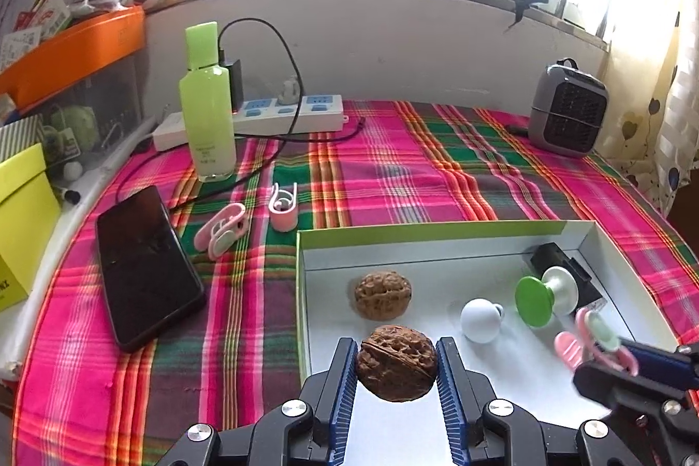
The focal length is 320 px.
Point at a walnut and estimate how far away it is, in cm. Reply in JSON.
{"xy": [396, 359], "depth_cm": 10.5}
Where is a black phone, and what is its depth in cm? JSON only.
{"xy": [152, 286], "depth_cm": 17.1}
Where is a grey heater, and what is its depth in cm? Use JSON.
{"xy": [569, 99], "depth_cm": 35.0}
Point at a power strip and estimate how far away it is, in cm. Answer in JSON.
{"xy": [322, 111], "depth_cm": 34.5}
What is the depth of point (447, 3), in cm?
41.3
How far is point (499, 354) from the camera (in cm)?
18.3
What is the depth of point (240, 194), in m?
0.260
